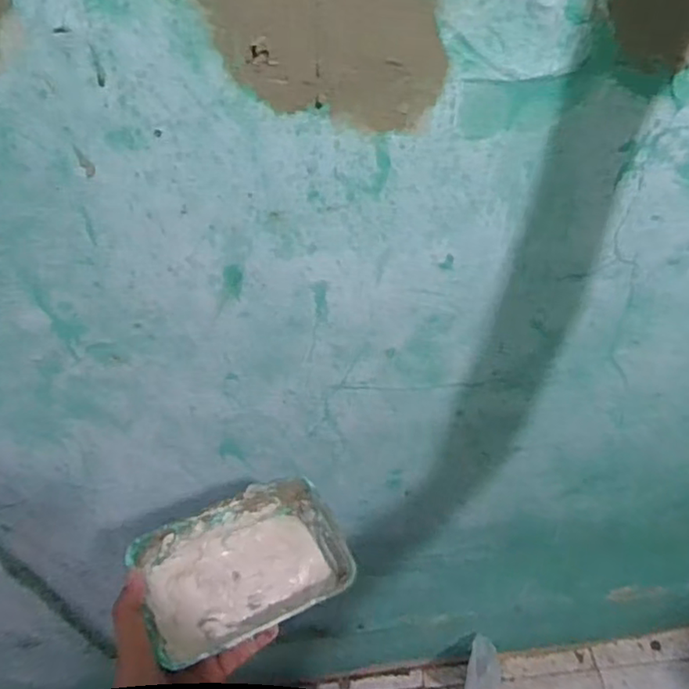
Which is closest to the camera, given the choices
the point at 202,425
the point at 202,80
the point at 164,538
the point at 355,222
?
the point at 202,80

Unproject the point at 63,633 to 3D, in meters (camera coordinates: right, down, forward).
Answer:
(-0.463, 0.476, 1.030)

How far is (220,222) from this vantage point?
0.46m

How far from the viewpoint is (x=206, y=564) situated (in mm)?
553

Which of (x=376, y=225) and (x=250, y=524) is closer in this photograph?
(x=376, y=225)

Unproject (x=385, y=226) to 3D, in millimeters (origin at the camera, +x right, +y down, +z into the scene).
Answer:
(32, -92, 482)

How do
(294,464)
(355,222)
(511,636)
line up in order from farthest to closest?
(511,636) > (294,464) > (355,222)

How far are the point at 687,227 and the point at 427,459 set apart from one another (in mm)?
393

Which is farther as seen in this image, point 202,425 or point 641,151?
point 202,425

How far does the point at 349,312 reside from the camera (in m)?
0.55

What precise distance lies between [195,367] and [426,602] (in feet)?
2.73

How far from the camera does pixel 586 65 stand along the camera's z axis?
1.298 ft

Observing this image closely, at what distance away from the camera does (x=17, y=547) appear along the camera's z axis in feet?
2.68

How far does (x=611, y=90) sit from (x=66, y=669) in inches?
46.55

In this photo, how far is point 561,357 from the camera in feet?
2.10

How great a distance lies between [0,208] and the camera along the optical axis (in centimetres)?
43.2

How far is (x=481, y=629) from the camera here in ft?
4.18

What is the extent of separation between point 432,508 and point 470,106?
24.06 inches

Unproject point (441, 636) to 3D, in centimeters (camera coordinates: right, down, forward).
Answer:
(20.5, 61.8, 131.8)

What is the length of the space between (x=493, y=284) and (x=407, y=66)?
220 millimetres

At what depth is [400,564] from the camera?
102.4 cm

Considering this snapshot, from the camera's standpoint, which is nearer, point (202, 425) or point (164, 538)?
point (164, 538)

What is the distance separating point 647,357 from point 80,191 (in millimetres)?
567
